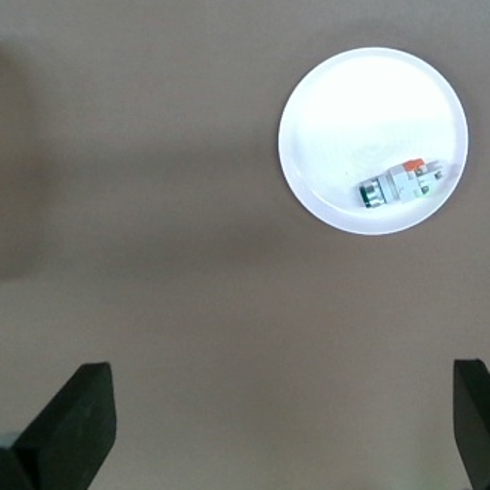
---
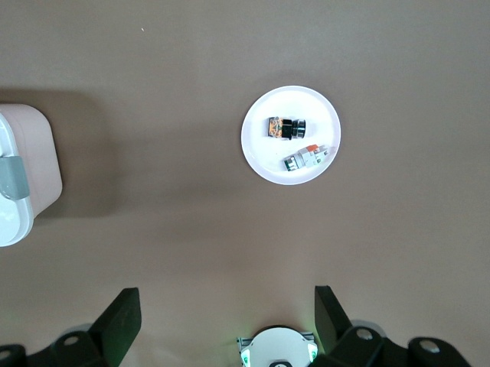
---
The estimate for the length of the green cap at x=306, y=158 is 86 millimetres.
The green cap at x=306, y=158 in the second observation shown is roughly 39 millimetres across.
